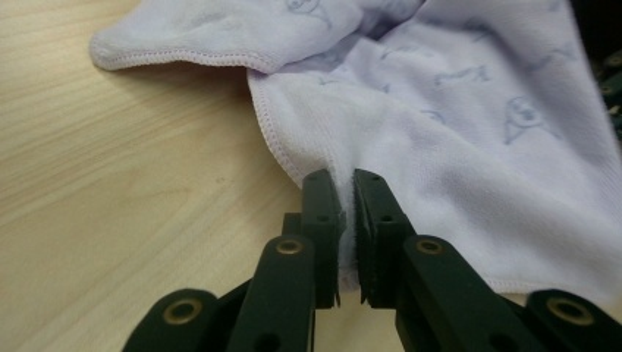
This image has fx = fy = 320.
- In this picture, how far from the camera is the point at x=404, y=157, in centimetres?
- Somewhere near 15.5 cm.
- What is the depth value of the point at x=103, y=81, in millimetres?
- Looks like 158 mm.
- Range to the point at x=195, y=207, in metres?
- Close to 0.136 m.
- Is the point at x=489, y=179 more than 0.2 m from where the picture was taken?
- no
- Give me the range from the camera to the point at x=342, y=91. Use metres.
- It's 0.158 m away.
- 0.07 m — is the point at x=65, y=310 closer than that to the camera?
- no
